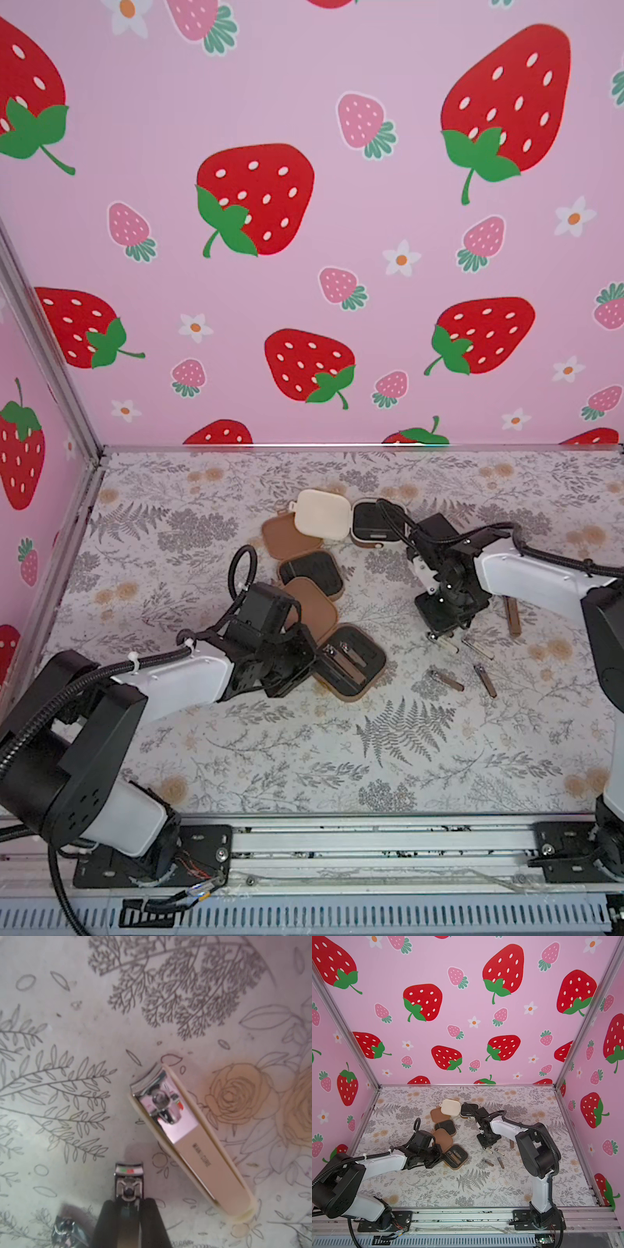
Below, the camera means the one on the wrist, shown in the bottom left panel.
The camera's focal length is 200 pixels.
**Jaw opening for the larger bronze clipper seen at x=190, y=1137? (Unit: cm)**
1.9

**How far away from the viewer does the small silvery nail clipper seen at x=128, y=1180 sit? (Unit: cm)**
9.4

